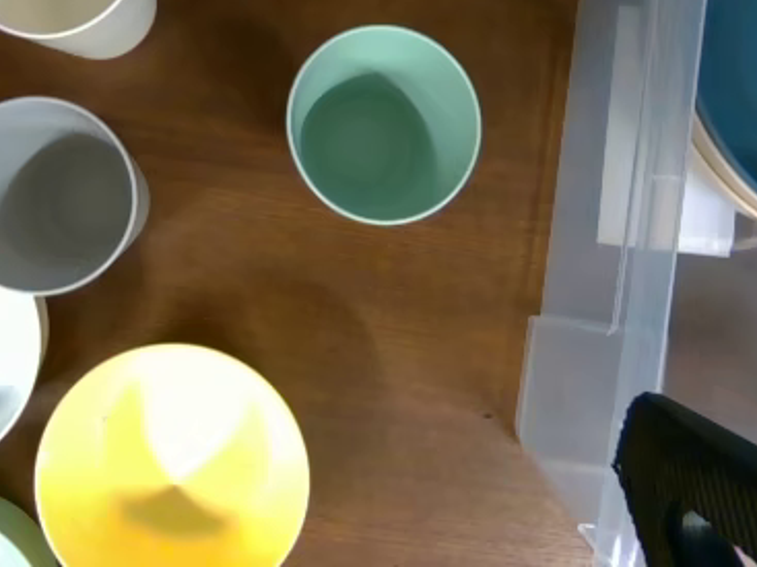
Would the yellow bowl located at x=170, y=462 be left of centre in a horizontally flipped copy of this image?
no
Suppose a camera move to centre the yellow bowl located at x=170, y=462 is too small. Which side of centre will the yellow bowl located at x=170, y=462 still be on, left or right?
left
